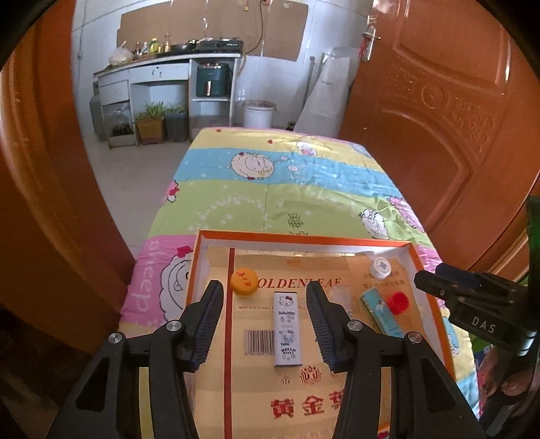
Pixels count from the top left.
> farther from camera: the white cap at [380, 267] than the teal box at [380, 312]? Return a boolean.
true
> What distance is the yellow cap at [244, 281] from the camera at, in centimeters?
21.3 cm
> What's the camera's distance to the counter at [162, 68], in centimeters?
99.6 cm
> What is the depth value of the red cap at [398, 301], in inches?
8.5 in
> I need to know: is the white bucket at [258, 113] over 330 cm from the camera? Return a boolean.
false
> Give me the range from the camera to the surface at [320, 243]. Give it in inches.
9.8 in
